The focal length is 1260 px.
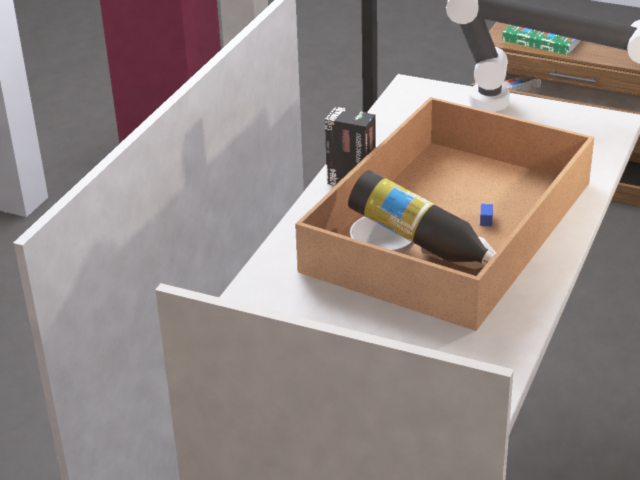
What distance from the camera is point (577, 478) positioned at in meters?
3.227

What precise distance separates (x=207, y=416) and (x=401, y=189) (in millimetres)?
589

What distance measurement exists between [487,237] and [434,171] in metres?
0.285

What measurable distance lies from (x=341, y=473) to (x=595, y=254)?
6.325 ft

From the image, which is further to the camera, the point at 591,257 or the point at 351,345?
the point at 591,257

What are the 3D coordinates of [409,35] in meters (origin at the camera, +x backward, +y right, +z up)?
(-5.390, 0.382, 0.874)

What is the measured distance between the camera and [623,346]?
3.652m

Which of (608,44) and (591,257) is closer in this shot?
(608,44)

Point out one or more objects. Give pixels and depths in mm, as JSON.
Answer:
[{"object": "bottle", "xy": [417, 220], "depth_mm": 2477}]

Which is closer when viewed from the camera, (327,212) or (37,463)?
(327,212)

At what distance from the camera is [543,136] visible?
2813mm

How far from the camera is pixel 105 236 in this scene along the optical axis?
2631mm

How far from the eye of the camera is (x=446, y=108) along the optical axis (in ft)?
9.551

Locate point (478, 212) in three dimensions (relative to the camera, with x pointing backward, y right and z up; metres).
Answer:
(-2.735, 0.344, 0.060)

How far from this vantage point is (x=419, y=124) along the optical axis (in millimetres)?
2896

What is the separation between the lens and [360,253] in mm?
2458

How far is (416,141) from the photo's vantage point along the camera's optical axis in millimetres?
2907

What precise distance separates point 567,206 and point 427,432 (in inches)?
29.51
